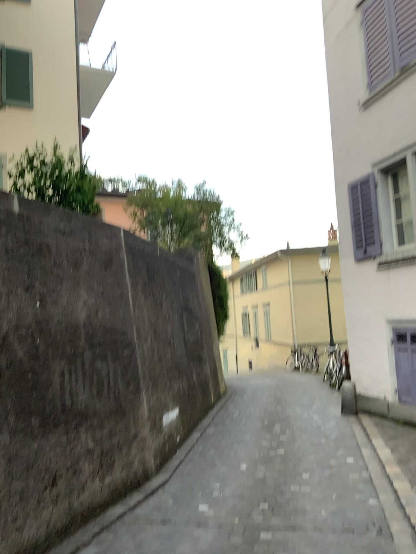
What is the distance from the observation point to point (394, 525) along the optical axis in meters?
3.61

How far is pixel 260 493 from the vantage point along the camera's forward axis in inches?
169

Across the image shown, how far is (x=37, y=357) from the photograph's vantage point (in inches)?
140

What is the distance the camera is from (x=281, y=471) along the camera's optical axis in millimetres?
4832

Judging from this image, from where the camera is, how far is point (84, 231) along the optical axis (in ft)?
14.6

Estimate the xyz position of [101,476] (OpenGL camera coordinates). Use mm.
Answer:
(-945, -1774, -4074)

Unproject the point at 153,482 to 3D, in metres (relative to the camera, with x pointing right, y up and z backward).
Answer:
(-0.56, -2.13, -4.74)

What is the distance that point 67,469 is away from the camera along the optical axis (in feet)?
12.0

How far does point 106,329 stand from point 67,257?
0.86 meters

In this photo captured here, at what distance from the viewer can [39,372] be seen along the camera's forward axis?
3.54 metres

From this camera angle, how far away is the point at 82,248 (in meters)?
4.41

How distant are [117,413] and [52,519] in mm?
1284

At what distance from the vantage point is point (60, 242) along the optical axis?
4113 mm

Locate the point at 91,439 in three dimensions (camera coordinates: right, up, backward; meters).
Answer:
(-1.03, -1.43, -4.03)
